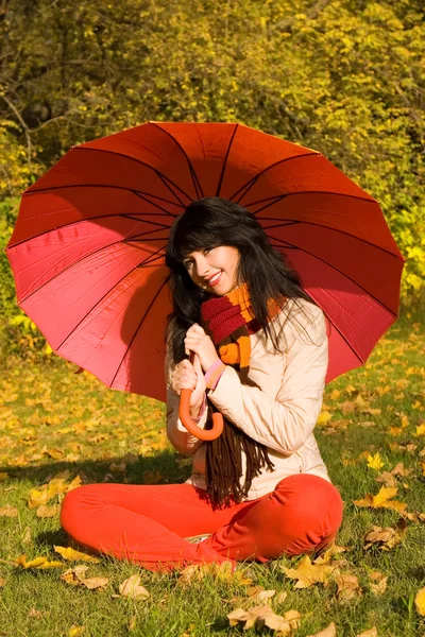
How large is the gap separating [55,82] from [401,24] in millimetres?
6352

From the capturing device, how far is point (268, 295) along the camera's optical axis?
337 cm

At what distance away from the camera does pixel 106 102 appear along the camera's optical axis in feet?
42.6

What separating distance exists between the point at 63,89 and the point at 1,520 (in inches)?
453

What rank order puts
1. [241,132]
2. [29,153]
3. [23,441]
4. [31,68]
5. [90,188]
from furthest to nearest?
1. [31,68]
2. [29,153]
3. [23,441]
4. [90,188]
5. [241,132]

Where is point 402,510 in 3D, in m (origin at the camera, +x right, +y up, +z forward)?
(0.84, -0.85, 3.82)

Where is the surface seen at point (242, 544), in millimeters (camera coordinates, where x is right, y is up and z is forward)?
(117, -870, 3324)

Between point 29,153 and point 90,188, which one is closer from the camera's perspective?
point 90,188

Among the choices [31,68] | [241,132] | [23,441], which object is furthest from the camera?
[31,68]

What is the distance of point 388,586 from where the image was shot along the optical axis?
9.77 feet

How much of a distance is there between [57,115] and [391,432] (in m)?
11.1

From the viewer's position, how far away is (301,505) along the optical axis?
3145 millimetres

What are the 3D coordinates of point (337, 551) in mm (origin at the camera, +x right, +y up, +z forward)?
(492, -920, 3402)

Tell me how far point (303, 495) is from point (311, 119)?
11813 mm

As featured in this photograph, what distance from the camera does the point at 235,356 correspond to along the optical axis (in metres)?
3.34

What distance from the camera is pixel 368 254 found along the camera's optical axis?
3496 mm

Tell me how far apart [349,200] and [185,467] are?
241 centimetres

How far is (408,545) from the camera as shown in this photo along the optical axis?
3.37 meters

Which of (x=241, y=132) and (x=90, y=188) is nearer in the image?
(x=241, y=132)

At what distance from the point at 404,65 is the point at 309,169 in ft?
43.3

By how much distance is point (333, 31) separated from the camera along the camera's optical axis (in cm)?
1455

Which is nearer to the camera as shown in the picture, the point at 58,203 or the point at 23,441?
the point at 58,203

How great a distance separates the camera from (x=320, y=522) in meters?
3.17
